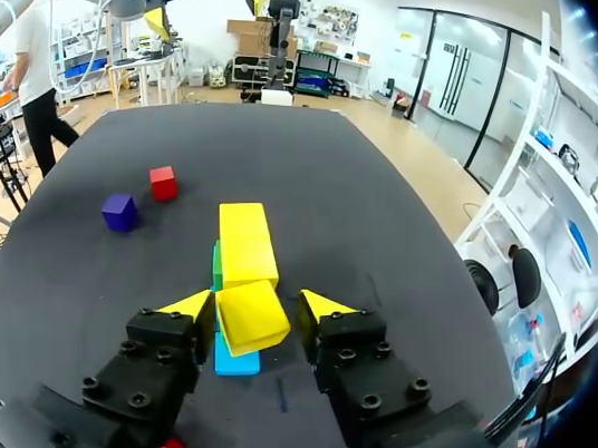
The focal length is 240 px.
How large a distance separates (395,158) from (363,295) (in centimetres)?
240.8

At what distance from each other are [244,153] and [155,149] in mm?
159

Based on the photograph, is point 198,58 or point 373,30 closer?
point 198,58

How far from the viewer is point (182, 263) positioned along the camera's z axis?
0.689 ft

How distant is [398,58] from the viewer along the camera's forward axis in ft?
11.428

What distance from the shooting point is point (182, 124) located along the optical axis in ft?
1.361

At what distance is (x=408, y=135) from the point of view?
302.7 cm

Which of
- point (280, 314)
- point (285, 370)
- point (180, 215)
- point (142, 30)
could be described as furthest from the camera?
point (142, 30)

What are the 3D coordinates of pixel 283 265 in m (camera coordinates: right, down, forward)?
(-0.015, 0.043, 0.238)

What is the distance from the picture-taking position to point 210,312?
9.3cm

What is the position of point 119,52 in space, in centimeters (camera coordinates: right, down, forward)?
(-292.2, -291.5, 230.1)

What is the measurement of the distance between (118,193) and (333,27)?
4636mm

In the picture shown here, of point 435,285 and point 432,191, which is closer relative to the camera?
point 435,285

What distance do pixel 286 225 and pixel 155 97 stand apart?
10.775ft

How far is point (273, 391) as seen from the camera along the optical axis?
0.490ft

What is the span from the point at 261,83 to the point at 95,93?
3013 millimetres

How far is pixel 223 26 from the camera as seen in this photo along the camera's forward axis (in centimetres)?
268.9

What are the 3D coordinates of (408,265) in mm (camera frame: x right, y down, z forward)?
(139, 53, 272)

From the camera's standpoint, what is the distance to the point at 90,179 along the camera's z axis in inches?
9.94

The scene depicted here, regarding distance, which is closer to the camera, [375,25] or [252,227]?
[252,227]

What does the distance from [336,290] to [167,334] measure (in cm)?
18.7

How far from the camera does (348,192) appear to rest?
0.351m

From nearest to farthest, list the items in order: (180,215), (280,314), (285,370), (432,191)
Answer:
(280,314) → (285,370) → (180,215) → (432,191)
